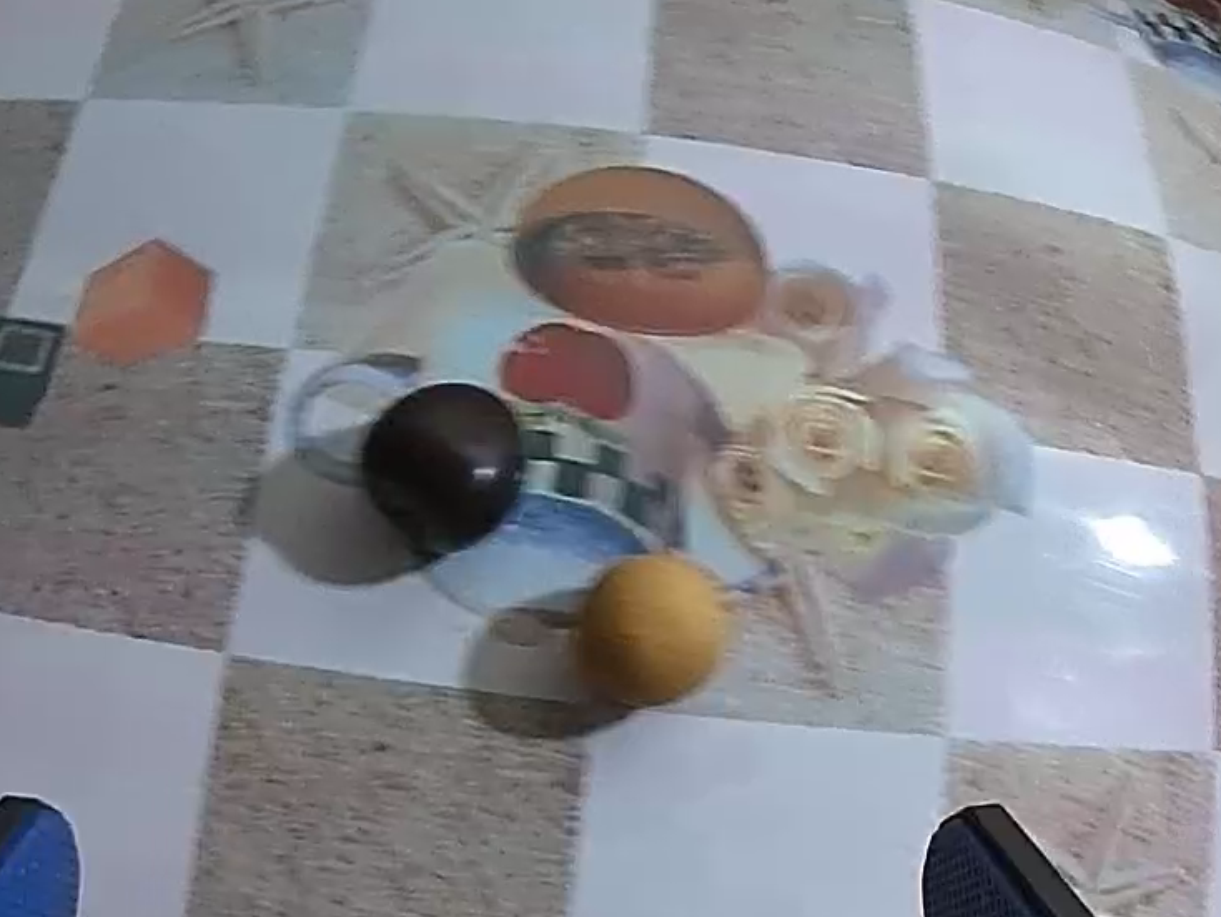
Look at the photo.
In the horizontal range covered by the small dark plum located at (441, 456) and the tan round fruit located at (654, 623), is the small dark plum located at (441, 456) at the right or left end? left
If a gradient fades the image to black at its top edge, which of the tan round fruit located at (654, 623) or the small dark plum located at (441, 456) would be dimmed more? the small dark plum
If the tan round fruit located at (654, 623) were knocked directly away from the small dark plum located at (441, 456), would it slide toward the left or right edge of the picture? right
